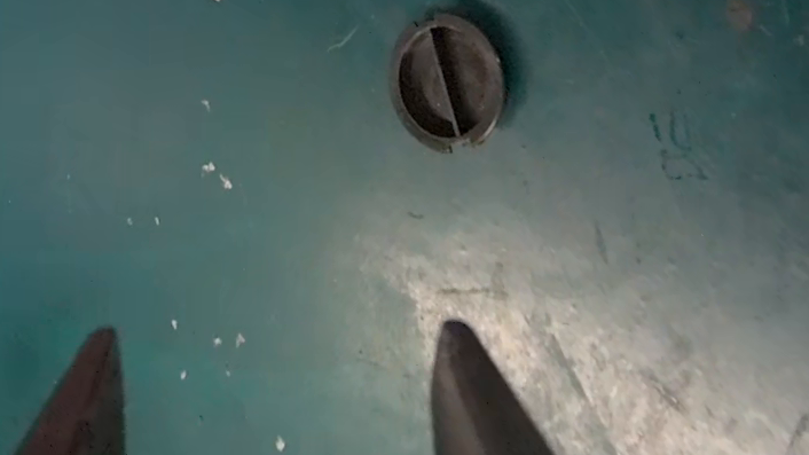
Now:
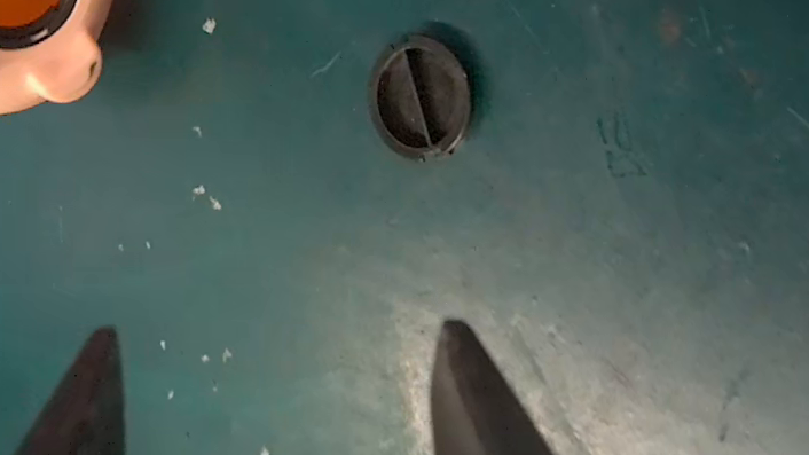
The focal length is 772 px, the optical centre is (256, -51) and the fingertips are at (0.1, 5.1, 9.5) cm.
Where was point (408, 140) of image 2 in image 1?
[433, 128]
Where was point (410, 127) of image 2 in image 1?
[436, 113]
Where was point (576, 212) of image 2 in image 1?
[624, 215]
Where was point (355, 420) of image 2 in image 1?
[375, 417]
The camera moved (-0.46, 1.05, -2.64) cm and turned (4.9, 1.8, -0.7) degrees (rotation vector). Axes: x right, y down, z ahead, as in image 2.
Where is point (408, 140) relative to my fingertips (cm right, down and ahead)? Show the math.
In image 1: (433, 128)
Lens distortion: small
Without the rotation = (433, 128) rotated by (-4.9, -1.8, 0.7) degrees = (409, 200)
Shift in y = 200 - 140 = 60 px
Pixels from centre = 200 - (-51) = 251 px
Depth = (focal length × move down - pixels from centre × move ahead) / shift = (772 × 1.05 - 251 × (-2.64)) / 60 = (810.6 - (-662.64)) / 60 = 1473.24 / 60 = 24.6 cm
Right of the camera ≈ 4.8 cm
Down from the camera ≈ 5.7 cm
From the fingertips = (right, down, depth) - fingertips = (4.8, 5.7, 24.6) - (0.1, 5.1, 9.5) = (4.7, 0.6, 15.1) cm
Would the fingertips close on that exact spot? no
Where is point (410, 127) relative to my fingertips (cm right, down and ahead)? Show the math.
In image 1: (436, 113)
Lens distortion: small
Without the rotation = (436, 113) rotated by (-4.9, -1.8, 0.7) degrees = (412, 184)
Shift in y = 184 - 127 = 57 px
Pixels from centre = 184 - (-51) = 235 px
Depth = (focal length × move down - pixels from centre × move ahead) / shift = (772 × 1.05 - 235 × (-2.64)) / 57 = (810.6 - (-620.4)) / 57 = 1431 / 57 = 25.1 cm
Right of the camera ≈ 5.0 cm
Down from the camera ≈ 5.4 cm
From the fingertips = (right, down, depth) - fingertips = (5.0, 5.4, 25.1) - (0.1, 5.1, 9.5) = (4.9, 0.3, 15.6) cm
Would the fingertips close on that exact spot? no
